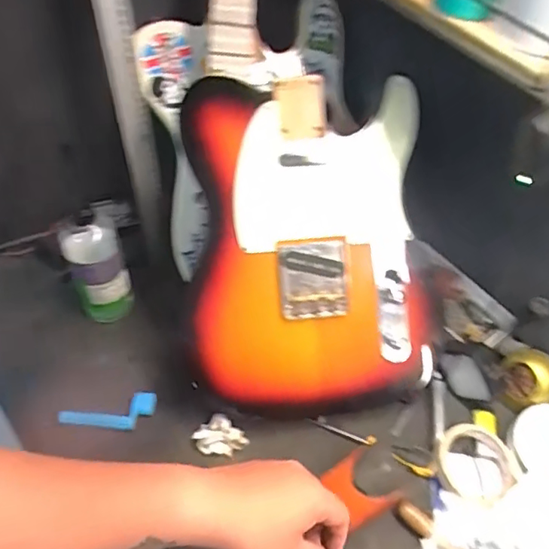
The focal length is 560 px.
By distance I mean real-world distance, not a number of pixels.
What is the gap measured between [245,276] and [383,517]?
0.31 metres

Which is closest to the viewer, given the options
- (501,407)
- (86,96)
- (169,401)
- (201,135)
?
(86,96)

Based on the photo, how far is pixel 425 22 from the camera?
20.21 inches

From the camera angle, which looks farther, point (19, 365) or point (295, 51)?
point (19, 365)

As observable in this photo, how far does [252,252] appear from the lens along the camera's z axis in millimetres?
634

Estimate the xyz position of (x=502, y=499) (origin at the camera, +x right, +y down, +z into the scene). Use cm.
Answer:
(25.2, 24.8, 61.7)

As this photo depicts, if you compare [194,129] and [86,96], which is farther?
[194,129]

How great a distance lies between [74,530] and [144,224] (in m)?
0.45

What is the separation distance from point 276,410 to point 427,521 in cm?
20.5

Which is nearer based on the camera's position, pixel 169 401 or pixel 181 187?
pixel 181 187

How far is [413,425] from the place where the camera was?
71.0 centimetres

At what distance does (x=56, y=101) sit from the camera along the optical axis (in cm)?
51.6

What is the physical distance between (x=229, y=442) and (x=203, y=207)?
0.29 meters

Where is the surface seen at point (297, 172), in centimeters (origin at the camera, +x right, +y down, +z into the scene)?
(2.6, -11.4, 62.4)

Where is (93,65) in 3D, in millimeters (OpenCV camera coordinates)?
(-134, -154, 411)

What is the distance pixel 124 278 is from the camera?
2.369 ft

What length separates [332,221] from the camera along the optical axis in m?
0.66

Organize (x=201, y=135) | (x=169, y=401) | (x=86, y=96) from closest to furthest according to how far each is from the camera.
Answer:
(x=86, y=96) → (x=201, y=135) → (x=169, y=401)

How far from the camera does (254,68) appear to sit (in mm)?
693

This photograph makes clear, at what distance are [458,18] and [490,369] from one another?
15.62 inches

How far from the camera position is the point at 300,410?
0.68 m

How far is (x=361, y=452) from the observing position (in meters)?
0.61

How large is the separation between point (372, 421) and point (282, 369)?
13.3cm
